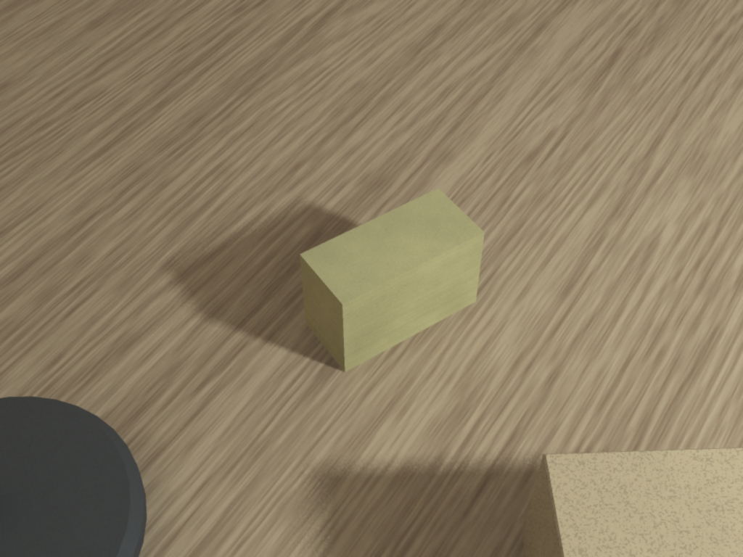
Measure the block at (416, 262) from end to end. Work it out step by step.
True span ≈ 10.5 cm
Edges: (305, 322), (479, 228)
Span in the image = √((479 - 305)² + (322 - 228)²) = 198 px
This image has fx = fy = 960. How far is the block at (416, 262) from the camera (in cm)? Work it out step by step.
Distance from the camera = focal length · true span / span in the image = 960 · 10.5 / 198 = 50.9 cm
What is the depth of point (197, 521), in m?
0.44
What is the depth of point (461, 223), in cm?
49.5
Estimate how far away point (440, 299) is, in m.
0.51
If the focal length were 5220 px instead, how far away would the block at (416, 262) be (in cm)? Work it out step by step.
Distance from the camera = focal length · true span / span in the image = 5220 · 10.5 / 198 = 276.8 cm
